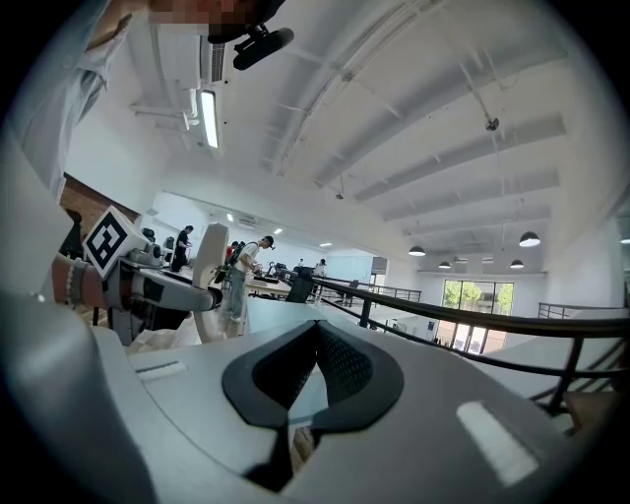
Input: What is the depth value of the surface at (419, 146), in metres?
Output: 2.36 metres
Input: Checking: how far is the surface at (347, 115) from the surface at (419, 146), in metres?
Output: 1.63 metres
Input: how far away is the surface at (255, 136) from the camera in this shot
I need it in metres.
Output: 2.64 metres
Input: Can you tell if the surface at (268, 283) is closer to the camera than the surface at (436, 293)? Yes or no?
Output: yes
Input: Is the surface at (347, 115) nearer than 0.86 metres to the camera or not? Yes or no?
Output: no
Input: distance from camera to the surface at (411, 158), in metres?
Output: 2.77 metres
